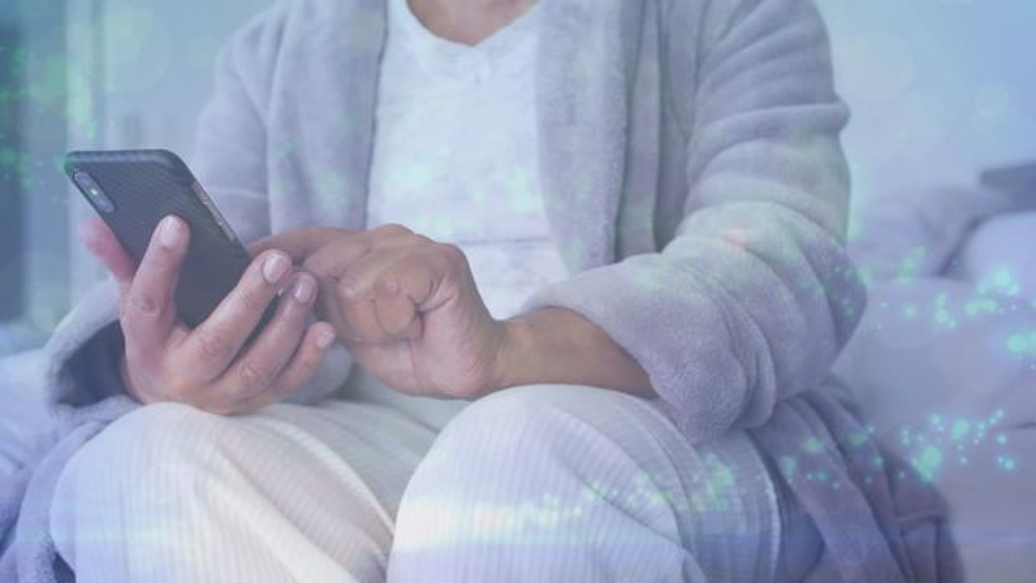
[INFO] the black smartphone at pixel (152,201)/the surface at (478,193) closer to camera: The black smartphone at pixel (152,201)
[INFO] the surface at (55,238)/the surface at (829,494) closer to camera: The surface at (829,494)
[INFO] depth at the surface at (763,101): 0.899m
